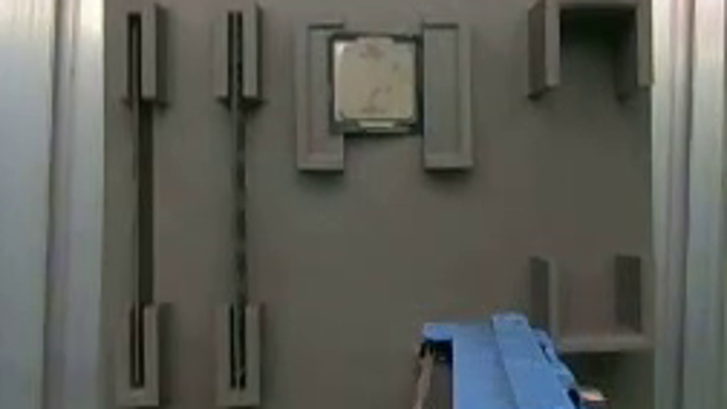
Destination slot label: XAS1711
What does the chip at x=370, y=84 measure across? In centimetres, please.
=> About 3.1 centimeters
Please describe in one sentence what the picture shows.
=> The picture shows a grey panel with several raised holders, one pair of which has a square, metal-topped computer chip between them, with silvery metal strips on both sides and part of a blue device at the bottom.
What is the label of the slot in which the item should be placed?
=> XAS1711
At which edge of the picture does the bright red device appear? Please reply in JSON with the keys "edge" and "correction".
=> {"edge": "bottom", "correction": "The device at the bottom edge is blue, not bright red."}
